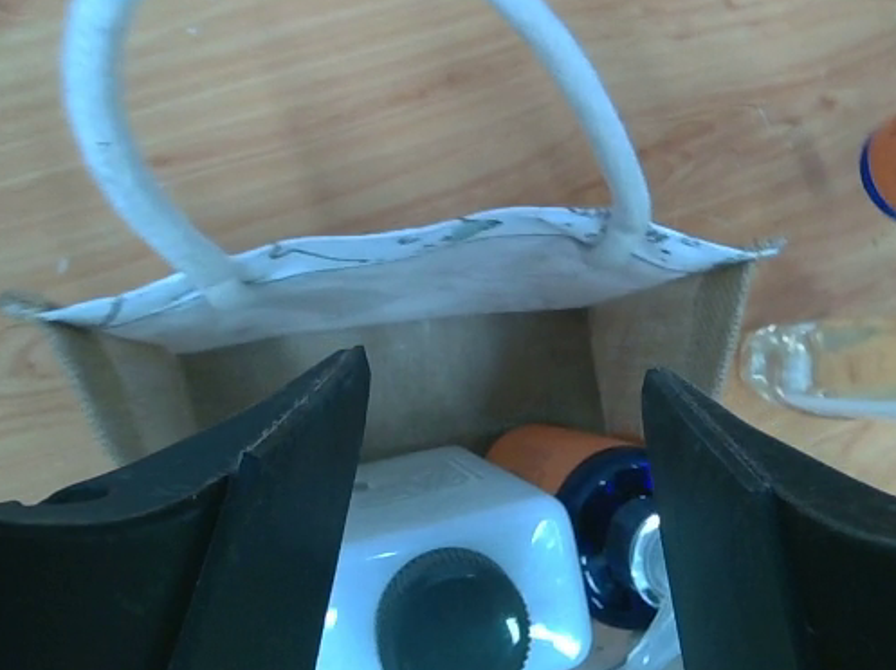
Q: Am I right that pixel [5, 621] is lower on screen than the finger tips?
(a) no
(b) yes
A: b
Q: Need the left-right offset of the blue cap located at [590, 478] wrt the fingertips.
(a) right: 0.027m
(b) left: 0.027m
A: a
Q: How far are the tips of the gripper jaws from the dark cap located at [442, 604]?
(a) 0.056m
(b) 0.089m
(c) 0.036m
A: a
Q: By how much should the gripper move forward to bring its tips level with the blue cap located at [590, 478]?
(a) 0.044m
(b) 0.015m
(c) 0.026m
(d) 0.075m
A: b
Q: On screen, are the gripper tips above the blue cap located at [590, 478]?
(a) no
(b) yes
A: b
